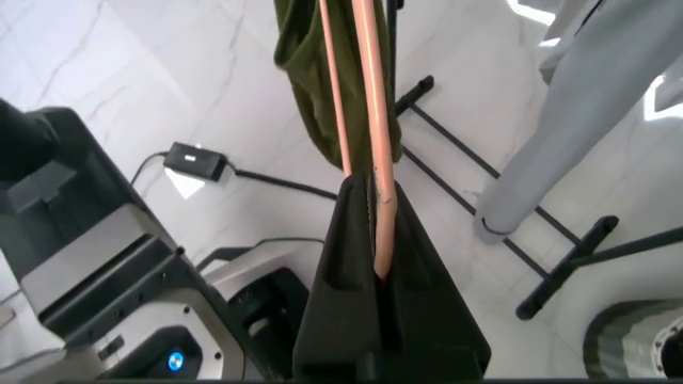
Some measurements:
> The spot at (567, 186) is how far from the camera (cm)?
Close to 106.5 cm.
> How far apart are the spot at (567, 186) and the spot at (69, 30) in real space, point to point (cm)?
About 215.0 cm.
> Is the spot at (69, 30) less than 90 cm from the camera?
nope
